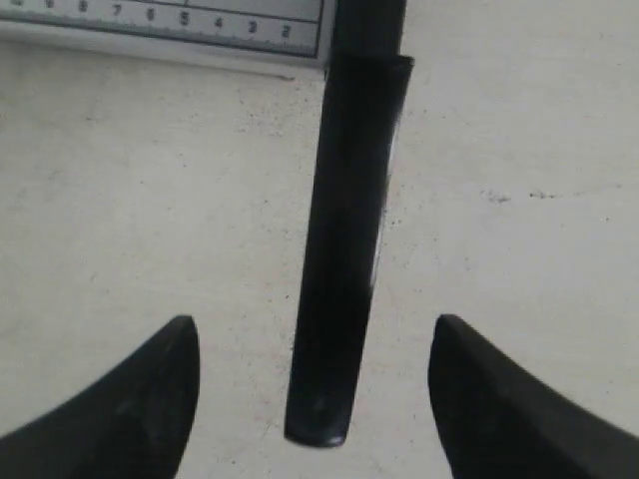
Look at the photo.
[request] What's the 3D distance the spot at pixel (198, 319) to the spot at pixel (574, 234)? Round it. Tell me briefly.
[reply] 0.15 m or so.
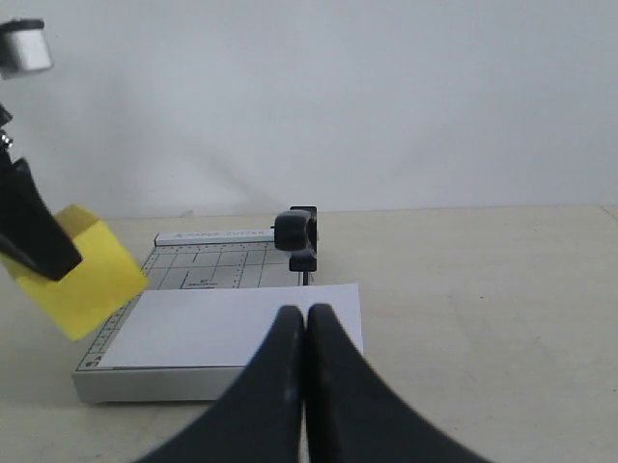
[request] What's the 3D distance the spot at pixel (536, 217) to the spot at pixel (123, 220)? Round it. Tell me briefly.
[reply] 0.59 m or so.
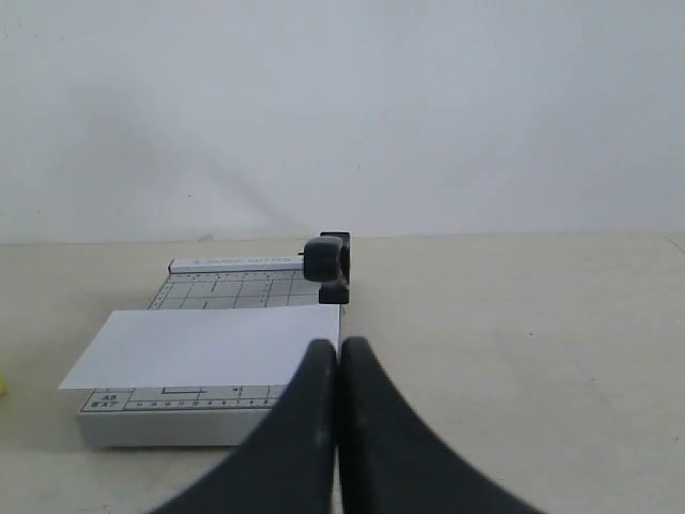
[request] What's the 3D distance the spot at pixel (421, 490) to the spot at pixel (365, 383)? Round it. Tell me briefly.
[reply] 0.03 m or so.
